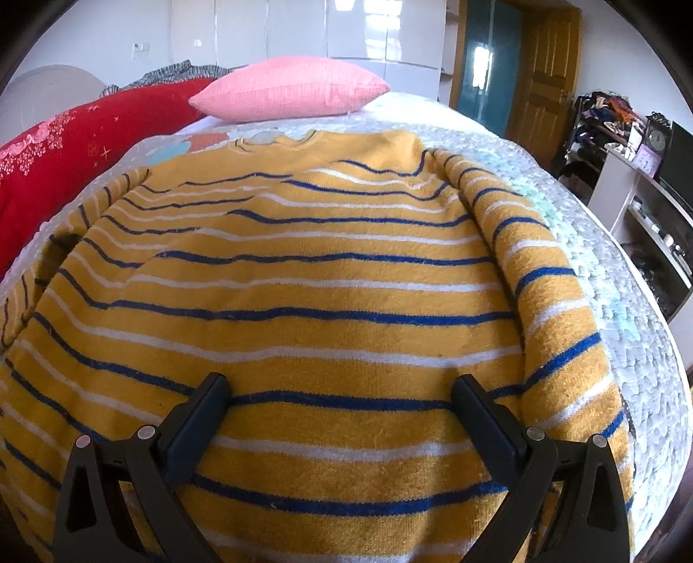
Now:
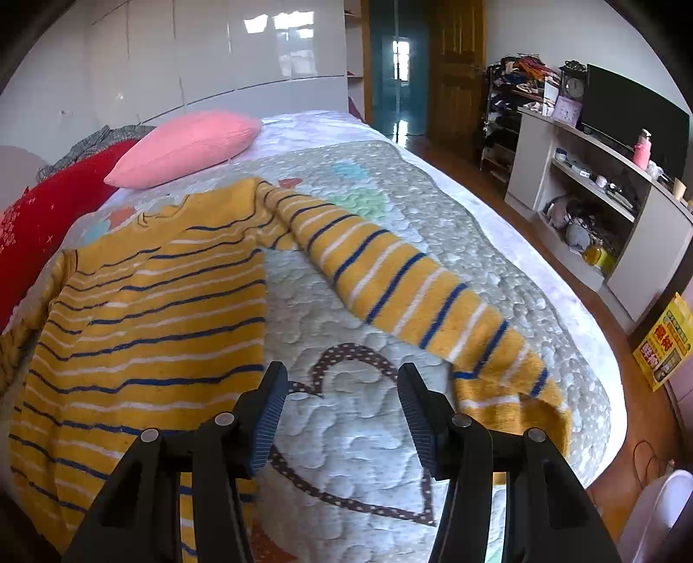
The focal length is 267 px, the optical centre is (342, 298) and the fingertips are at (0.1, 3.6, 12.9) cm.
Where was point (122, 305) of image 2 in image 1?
[231, 237]
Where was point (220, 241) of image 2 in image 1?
[398, 189]
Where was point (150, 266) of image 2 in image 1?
[283, 193]
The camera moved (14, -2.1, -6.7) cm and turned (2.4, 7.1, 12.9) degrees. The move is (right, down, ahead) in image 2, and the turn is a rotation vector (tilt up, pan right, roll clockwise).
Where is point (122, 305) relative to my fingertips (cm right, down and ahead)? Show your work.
Same point in image 1: (231, 237)
Lens distortion: too large to triangulate
Depth ≈ 21.4 cm
Right of the camera ≈ -23.5 cm
Down from the camera ≈ 0.8 cm
Offset = (right, down, depth) - fingertips = (-23.5, 0.8, 21.4) - (0.1, 3.6, 12.9) = (-23.6, -2.8, 8.5) cm
Between the fingers? no
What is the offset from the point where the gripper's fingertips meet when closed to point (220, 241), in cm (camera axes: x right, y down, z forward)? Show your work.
Same point in image 1: (398, 189)
Lens distortion: too large to triangulate
Depth ≈ 28.1 cm
Right of the camera ≈ -14.1 cm
Down from the camera ≈ -6.6 cm
Offset = (right, down, depth) - fingertips = (-14.1, -6.6, 28.1) - (0.1, 3.6, 12.9) = (-14.2, -10.2, 15.2) cm
Between the fingers? no
